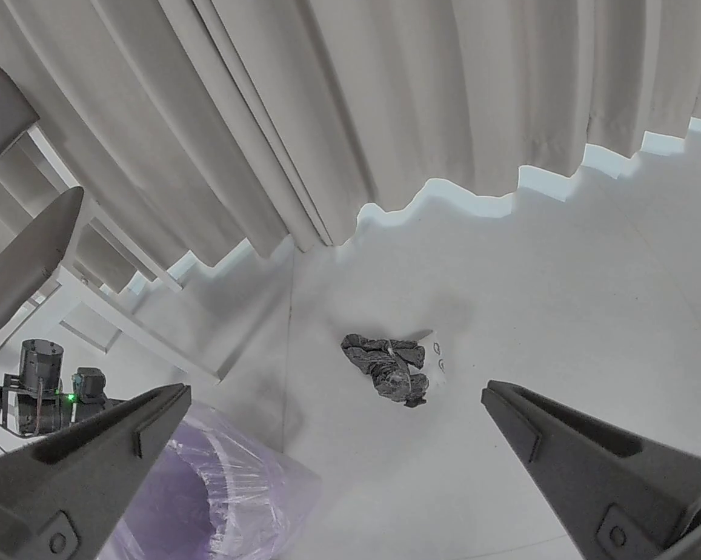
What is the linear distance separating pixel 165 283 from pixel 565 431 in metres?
0.978

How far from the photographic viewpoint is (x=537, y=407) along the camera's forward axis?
0.076 meters

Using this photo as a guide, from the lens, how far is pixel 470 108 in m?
0.528

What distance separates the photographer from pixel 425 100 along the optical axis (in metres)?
0.583

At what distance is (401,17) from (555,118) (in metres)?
0.382

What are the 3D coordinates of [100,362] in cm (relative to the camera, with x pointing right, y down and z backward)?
(-77.4, 28.4, -80.9)

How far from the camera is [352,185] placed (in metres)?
0.725

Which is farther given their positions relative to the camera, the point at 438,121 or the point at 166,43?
the point at 438,121

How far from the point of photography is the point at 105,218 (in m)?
0.633

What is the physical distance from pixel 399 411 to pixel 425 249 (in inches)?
13.88

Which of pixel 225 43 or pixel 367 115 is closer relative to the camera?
pixel 225 43

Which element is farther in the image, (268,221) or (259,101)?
(268,221)

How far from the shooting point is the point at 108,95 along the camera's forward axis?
0.475 m

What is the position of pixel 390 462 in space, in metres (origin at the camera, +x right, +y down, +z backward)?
(0.066, 0.295, -0.478)

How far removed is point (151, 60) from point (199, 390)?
2.284ft

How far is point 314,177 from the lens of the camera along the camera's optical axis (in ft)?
2.012

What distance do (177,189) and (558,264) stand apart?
878 mm

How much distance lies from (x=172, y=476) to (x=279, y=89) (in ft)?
2.163

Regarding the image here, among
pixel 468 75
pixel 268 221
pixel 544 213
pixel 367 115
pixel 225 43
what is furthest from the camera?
pixel 268 221

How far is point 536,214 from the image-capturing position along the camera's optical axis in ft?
2.129

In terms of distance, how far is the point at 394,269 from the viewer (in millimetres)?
698

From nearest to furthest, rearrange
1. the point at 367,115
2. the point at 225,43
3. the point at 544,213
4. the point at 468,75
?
1. the point at 225,43
2. the point at 468,75
3. the point at 367,115
4. the point at 544,213

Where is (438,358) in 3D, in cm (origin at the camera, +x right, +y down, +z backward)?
(14.6, 13.3, -51.6)
